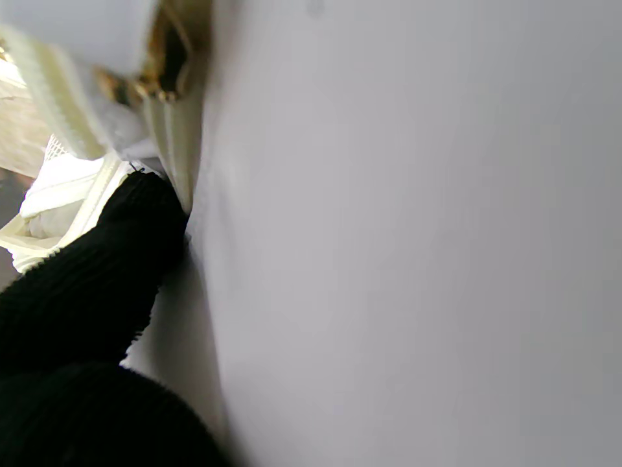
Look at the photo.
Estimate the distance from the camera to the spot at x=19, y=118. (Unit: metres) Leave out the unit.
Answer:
0.310
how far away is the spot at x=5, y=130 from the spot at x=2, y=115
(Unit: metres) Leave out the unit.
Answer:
0.041
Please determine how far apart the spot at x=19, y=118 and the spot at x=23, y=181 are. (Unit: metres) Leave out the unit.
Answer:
0.206
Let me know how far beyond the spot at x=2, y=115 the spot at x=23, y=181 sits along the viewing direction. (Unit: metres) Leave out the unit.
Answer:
0.150
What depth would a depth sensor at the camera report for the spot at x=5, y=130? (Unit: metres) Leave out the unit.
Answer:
0.345
